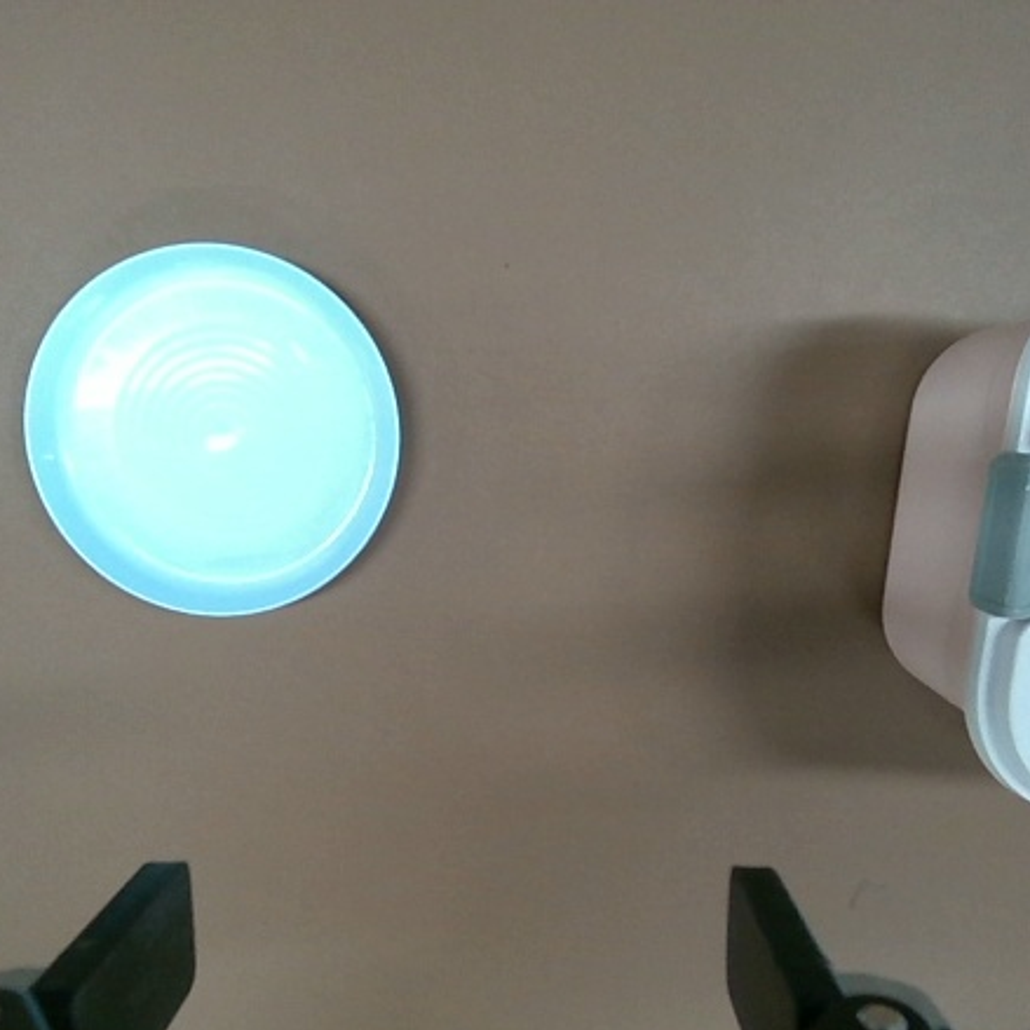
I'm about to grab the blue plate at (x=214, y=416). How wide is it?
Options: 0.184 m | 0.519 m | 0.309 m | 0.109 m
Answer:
0.184 m
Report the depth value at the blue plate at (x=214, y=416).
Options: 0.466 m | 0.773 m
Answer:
0.466 m
